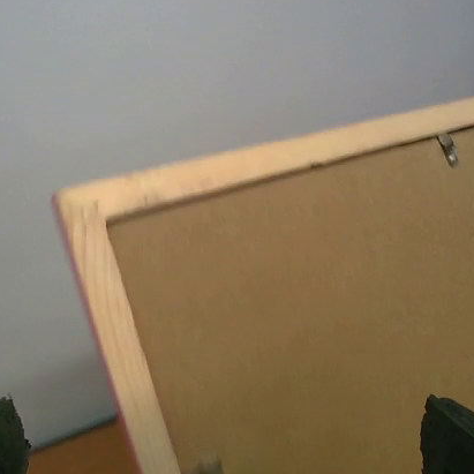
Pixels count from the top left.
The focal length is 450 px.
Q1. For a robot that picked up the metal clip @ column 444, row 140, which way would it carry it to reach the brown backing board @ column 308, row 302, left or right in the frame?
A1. Left.

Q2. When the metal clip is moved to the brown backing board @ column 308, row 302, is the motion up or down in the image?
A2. Down.

